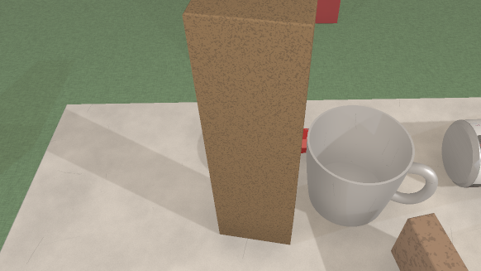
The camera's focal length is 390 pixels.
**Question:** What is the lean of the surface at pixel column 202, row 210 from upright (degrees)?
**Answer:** 90

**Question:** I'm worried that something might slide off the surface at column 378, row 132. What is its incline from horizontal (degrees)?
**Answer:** 86

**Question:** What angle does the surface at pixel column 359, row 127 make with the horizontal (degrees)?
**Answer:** 85

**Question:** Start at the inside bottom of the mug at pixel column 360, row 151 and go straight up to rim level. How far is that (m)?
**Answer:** 0.073

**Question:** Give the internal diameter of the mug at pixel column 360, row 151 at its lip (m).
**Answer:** 0.087

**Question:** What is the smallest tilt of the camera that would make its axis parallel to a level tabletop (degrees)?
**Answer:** 47

